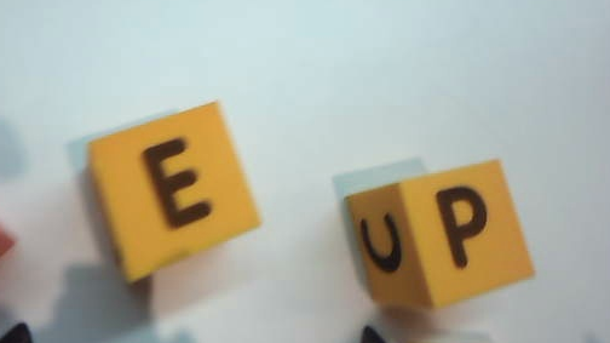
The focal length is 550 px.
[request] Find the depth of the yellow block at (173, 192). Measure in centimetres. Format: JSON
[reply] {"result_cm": 19.5}
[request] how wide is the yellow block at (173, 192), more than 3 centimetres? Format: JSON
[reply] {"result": true}
